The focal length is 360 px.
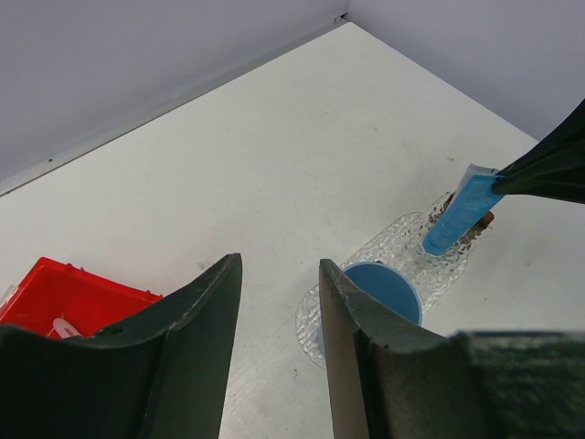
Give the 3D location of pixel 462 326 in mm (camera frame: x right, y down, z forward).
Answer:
(224, 133, 464)

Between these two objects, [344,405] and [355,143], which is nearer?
[344,405]

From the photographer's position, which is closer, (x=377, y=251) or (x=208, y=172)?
(x=377, y=251)

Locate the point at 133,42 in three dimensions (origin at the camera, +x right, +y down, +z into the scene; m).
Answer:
(-0.230, -0.266, 0.522)

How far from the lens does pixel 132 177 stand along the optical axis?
0.519 meters

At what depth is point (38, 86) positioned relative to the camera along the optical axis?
469 millimetres

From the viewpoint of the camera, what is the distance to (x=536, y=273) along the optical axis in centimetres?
52.0

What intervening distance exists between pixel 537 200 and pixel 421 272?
0.897 ft

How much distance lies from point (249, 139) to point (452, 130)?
37.6 cm

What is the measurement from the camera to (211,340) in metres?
0.099

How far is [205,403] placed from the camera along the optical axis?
93 mm

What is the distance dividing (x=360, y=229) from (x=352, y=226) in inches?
0.49

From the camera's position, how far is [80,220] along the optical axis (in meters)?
0.474

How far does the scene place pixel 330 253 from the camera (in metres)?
0.495

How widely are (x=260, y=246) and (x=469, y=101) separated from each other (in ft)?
1.741

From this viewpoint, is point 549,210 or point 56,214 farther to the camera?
point 549,210

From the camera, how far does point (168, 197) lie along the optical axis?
0.510m
